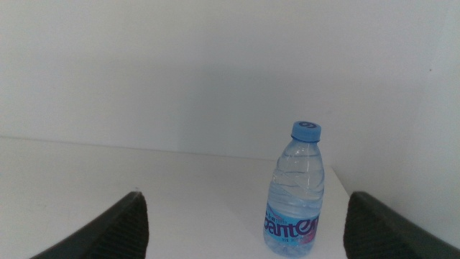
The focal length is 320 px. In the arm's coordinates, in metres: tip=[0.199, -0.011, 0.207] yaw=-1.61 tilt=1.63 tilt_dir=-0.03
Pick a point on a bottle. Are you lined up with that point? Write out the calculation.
Bottle: at (296, 191)
Where the gripper would land if lowered straight down: below the picture
Error right in the picture ~ 0.079 m
Error up in the picture ~ 0.239 m
Picture right, in the arm's axes = (cos(yaw), sin(yaw)) = (cos(-1.61), sin(-1.61)) = (-0.039, -0.999)
Picture up, in the arm's axes = (-sin(yaw), cos(yaw)) = (0.999, -0.039)
Move = error right * picture right + error up * picture up = 0.079 * (-0.039, -0.999) + 0.239 * (0.999, -0.039) = (0.236, -0.088) m
Target = tip + move = (0.199, -0.011) + (0.236, -0.088) = (0.435, -0.099) m
Length of the move = sqrt(0.236**2 + (-0.088)**2) = 0.252 m
Lined up (within 0.02 m)? 0.252 >= 0.02, so no
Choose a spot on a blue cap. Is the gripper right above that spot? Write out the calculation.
Blue cap: at (305, 129)
Where the gripper would land if lowered straight down: below the picture
Error right in the picture ~ 0.081 m
Error up in the picture ~ 0.243 m
Picture right, in the arm's axes = (cos(yaw), sin(yaw)) = (cos(-1.61), sin(-1.61)) = (-0.039, -0.999)
Picture up, in the arm's axes = (-sin(yaw), cos(yaw)) = (0.999, -0.039)
Move = error right * picture right + error up * picture up = 0.081 * (-0.039, -0.999) + 0.243 * (0.999, -0.039) = (0.240, -0.090) m
Target = tip + move = (0.199, -0.011) + (0.240, -0.090) = (0.439, -0.101) m
Length of the move = sqrt(0.240**2 + (-0.090)**2) = 0.256 m
Lined up (within 0.02 m)? 0.256 >= 0.02, so no
